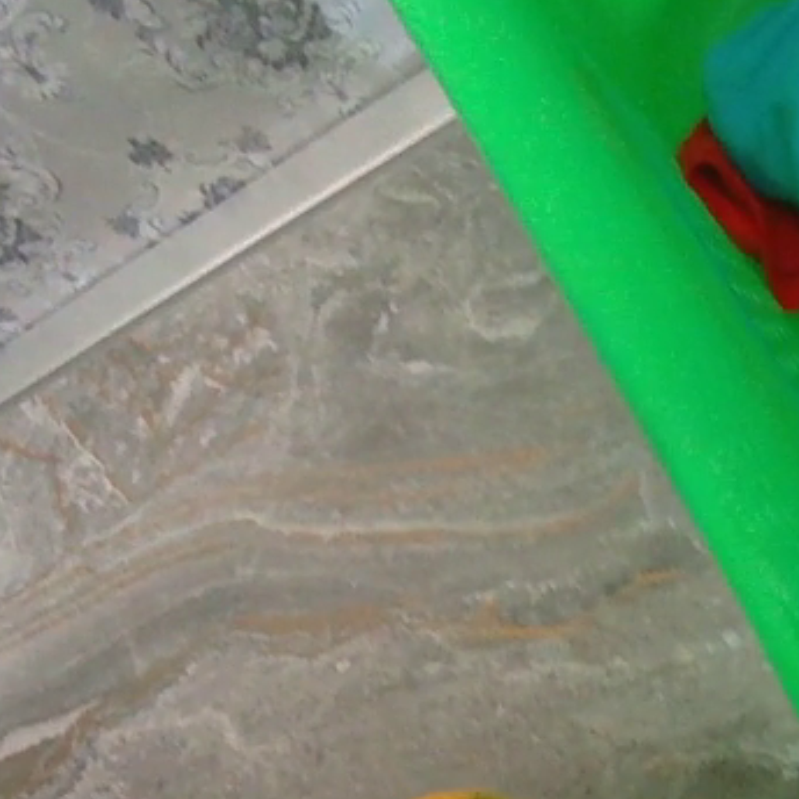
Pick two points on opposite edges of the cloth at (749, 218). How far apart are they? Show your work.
Real size ≈ 1.1 cm
Edges: (727, 235), (773, 200)
Size in the image = √((773 - 727)² + (235 - 200)²) = 58 px
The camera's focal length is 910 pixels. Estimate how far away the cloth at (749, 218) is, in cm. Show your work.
Depth = focal length × real size / size in the image = 910 × 1.1 / 58 = 17.3 cm
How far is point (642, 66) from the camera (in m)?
0.205
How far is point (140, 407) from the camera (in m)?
0.279
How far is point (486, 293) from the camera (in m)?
0.235
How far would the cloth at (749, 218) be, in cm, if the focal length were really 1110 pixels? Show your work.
Depth = focal length × real size / size in the image = 1110 × 1.1 / 58 = 21.1 cm
